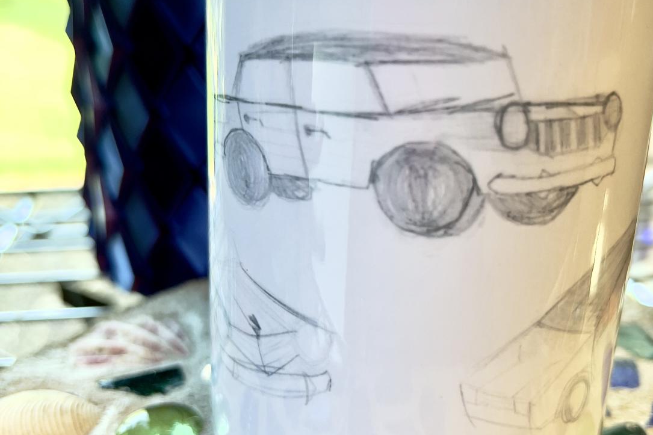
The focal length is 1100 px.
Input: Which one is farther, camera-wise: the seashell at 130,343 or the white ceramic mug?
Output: I'd go with the seashell.
